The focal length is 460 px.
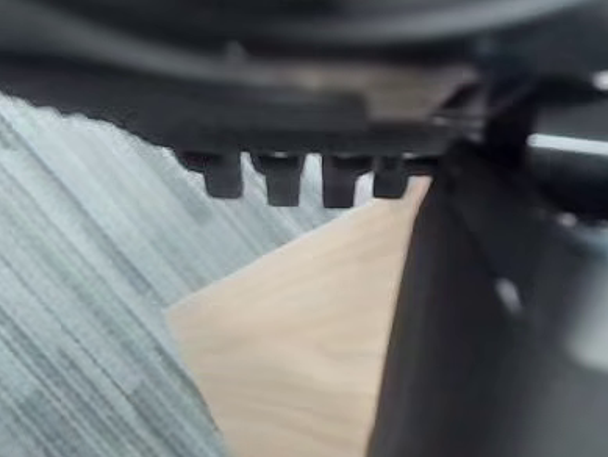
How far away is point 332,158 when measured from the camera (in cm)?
10.3

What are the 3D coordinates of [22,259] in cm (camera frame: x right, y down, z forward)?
(-32.4, 3.5, 56.4)

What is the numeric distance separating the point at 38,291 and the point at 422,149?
597mm

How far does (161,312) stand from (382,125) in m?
0.606

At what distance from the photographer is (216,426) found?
625 millimetres

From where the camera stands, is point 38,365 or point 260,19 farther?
point 38,365

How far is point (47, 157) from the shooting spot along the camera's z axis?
59.7 cm

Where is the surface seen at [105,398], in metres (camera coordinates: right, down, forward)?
(-0.232, 0.199, 0.575)

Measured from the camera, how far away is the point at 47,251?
577 mm

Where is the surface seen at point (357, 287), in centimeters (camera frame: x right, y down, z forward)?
(2.9, 3.2, 25.4)

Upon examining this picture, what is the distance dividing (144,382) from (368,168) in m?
0.567

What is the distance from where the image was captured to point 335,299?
27.9 centimetres

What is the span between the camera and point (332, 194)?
0.129 meters

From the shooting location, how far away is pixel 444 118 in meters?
0.059

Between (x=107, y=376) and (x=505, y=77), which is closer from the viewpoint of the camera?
(x=505, y=77)

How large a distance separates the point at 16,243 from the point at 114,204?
115mm

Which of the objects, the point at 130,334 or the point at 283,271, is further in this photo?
the point at 130,334

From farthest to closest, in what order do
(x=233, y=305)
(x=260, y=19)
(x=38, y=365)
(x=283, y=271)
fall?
1. (x=38, y=365)
2. (x=233, y=305)
3. (x=283, y=271)
4. (x=260, y=19)

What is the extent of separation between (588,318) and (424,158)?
0.188ft

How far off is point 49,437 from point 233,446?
21.5 cm

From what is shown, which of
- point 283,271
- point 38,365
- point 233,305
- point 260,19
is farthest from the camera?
point 38,365

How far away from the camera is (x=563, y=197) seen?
50 mm

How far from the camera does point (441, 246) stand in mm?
57
